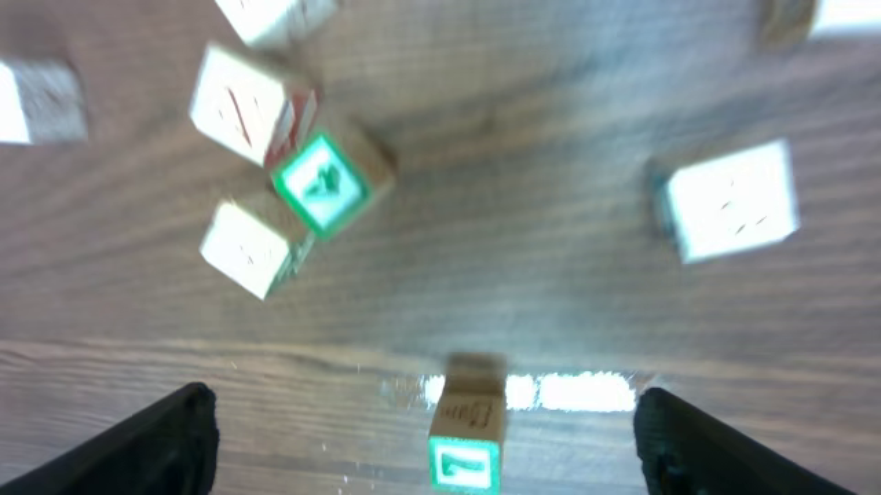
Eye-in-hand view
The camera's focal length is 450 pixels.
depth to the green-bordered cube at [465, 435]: 18.4cm
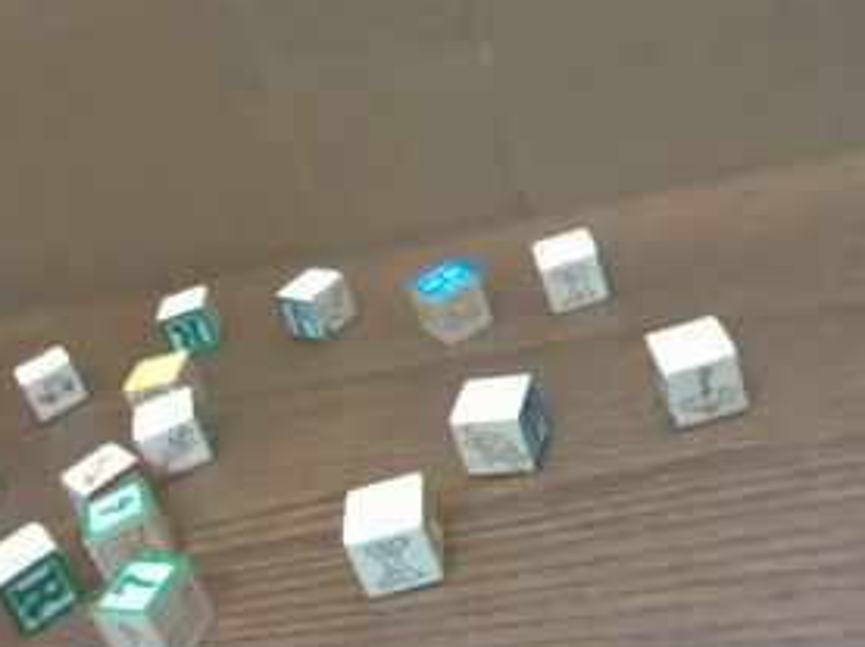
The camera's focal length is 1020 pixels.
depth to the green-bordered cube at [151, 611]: 37.1cm
